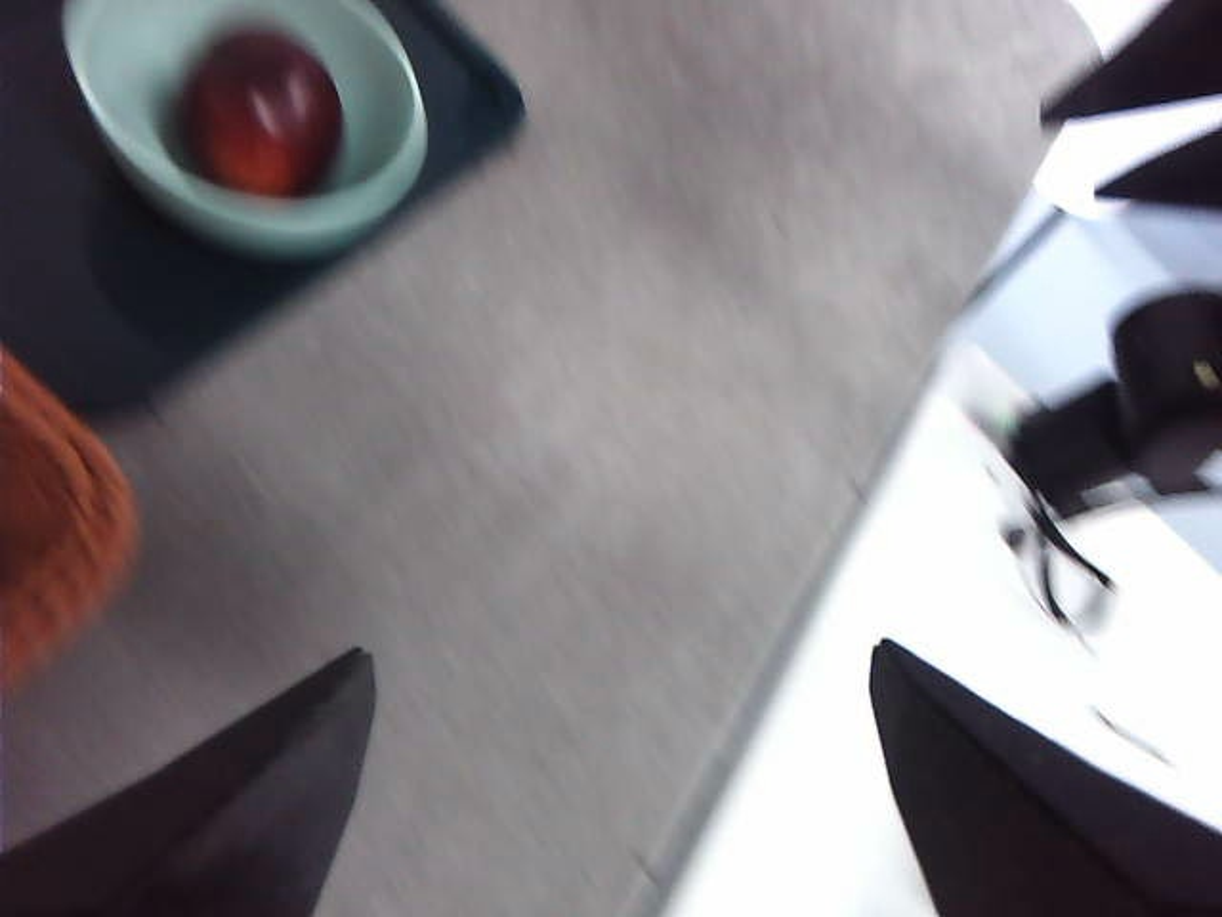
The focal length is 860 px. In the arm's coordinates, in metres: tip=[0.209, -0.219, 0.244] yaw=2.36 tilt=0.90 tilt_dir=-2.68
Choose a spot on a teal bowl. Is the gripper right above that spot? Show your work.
Teal bowl: at (134, 48)
Where the gripper would land: (389, 818)
Gap right in the picture ~ -0.138 m
Gap up in the picture ~ 0.267 m
Picture right, in the arm's axes = (cos(yaw), sin(yaw)) = (cos(2.36), sin(2.36)) = (-0.710, 0.704)
Picture up, in the arm's axes = (-sin(yaw), cos(yaw)) = (-0.704, -0.710)
Move = gap right * picture right + gap up * picture up = -0.138 * (-0.710, 0.704) + 0.267 * (-0.704, -0.710) = (-0.090, -0.287) m
New position = tip + move = (0.209, -0.219) + (-0.090, -0.287) = (0.119, -0.506) m
Length of the move = sqrt((-0.090)**2 + (-0.287)**2) = 0.301 m
Lined up (within 0.02 m)? 0.301 >= 0.02, so no
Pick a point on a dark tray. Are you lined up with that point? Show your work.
Dark tray: at (117, 300)
Where the gripper would land: (389, 818)
Gap right in the picture ~ -0.126 m
Gap up in the picture ~ 0.175 m
Picture right, in the arm's axes = (cos(yaw), sin(yaw)) = (cos(2.36), sin(2.36)) = (-0.710, 0.704)
Picture up, in the arm's axes = (-sin(yaw), cos(yaw)) = (-0.704, -0.710)
Move = gap right * picture right + gap up * picture up = -0.126 * (-0.710, 0.704) + 0.175 * (-0.704, -0.710) = (-0.034, -0.213) m
New position = tip + move = (0.209, -0.219) + (-0.034, -0.213) = (0.175, -0.432) m
Length of the move = sqrt((-0.034)**2 + (-0.213)**2) = 0.216 m
Lined up (within 0.02 m)? 0.216 >= 0.02, so no
